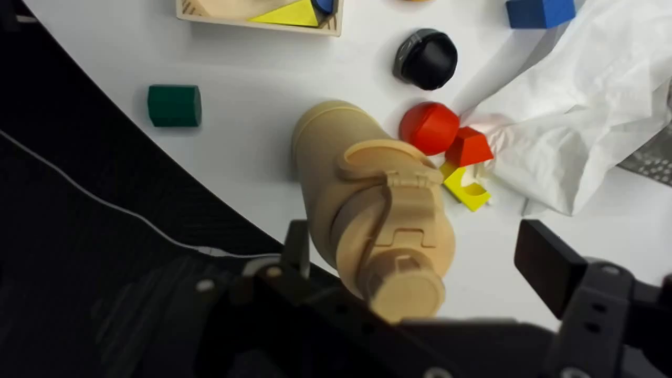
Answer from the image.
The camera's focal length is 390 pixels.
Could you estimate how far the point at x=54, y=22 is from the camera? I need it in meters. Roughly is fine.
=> 0.35m.
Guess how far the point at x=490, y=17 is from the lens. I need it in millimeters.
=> 406mm.
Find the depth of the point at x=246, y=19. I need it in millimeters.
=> 355mm.
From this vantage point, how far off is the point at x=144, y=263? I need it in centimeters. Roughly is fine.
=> 134cm.
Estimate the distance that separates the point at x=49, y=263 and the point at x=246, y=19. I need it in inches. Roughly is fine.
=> 53in.
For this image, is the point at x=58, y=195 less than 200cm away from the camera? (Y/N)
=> Y.
